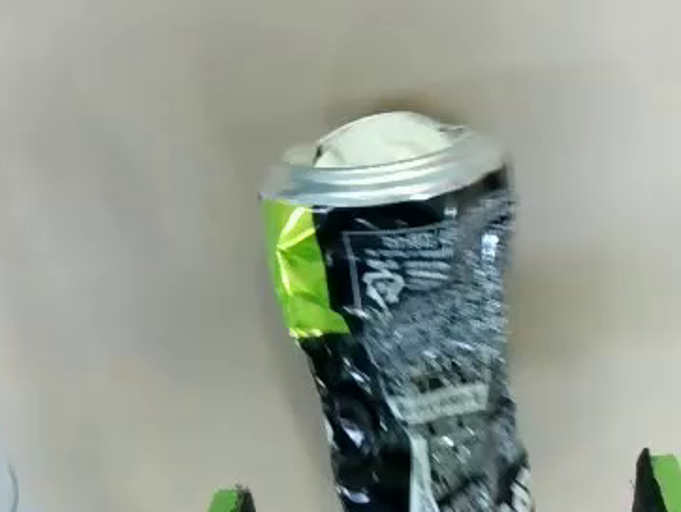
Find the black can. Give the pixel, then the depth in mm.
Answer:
[416, 392], 149 mm

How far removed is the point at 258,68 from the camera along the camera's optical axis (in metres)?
0.175

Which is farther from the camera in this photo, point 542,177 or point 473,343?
point 542,177

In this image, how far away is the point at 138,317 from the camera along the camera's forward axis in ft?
0.671

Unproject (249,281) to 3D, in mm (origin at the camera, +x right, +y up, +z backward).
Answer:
(-26, -7, -196)

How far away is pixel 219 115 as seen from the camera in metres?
0.181

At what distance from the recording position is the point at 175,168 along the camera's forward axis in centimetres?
18.7

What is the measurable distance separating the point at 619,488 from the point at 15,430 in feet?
0.710

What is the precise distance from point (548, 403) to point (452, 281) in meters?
0.084

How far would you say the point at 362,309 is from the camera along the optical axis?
14.0cm

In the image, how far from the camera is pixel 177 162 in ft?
0.611

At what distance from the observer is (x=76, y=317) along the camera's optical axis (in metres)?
0.207

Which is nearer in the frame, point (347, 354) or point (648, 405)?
point (347, 354)

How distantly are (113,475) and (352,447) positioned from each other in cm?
11.4

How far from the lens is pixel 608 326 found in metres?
0.188

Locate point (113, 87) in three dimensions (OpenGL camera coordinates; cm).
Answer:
(-6.3, 4.8, -18.1)

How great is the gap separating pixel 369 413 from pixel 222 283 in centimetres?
6.6
